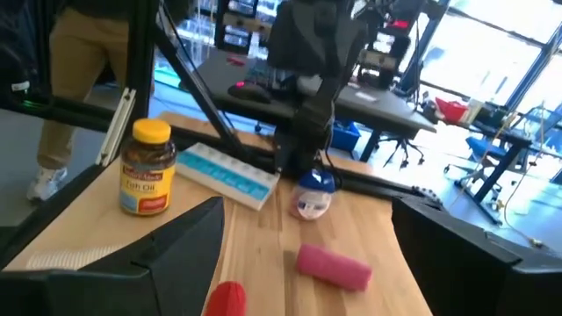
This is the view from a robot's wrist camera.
Q1. distance from camera to the point at x=519, y=214 in mm? Leave out the unit.
A1. 3016

Q2. Find the real distance, not the image one, between the point at x=519, y=214 and the point at x=379, y=104. In mm, please. Leave out the unit.
A2. 3114

Q3. Which is the more distant of the point at x=52, y=226 and the point at x=379, y=104?
A3. point at x=379, y=104

Q4. please estimate depth for the point at x=61, y=195
In mm, please. Leave out the unit.
A4. 407

